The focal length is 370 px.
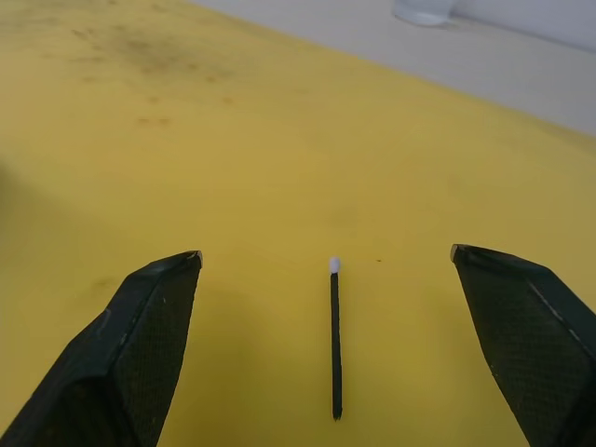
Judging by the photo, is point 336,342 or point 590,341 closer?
point 590,341

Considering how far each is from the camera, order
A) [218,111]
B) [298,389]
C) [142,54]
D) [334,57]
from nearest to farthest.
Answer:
[298,389]
[218,111]
[142,54]
[334,57]

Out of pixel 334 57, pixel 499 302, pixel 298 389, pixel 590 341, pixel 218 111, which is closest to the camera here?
pixel 590 341

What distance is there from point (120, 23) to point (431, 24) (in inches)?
13.37

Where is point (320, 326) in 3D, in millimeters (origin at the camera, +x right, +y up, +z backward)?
(8, -37, -126)

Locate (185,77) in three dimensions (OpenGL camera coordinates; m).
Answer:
(-0.075, 0.094, -0.240)

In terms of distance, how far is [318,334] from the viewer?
12.4cm

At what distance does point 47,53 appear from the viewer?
0.236 m

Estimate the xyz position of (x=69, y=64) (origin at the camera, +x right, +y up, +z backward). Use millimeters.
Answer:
(-147, 99, -230)

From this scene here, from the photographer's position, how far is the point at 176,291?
0.275 ft

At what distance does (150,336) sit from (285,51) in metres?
0.276

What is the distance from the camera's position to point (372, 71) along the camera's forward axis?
0.971 feet

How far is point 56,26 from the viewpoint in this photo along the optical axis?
26.4cm

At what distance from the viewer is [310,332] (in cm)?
12.4

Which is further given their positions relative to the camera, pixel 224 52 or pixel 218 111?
pixel 224 52

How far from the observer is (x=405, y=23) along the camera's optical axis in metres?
0.435

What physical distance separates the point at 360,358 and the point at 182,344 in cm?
6.1

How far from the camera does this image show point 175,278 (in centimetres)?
8.4

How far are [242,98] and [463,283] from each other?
0.600 feet

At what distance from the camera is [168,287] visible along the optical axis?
0.079 m

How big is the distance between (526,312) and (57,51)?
298mm

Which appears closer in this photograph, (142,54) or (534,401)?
(534,401)
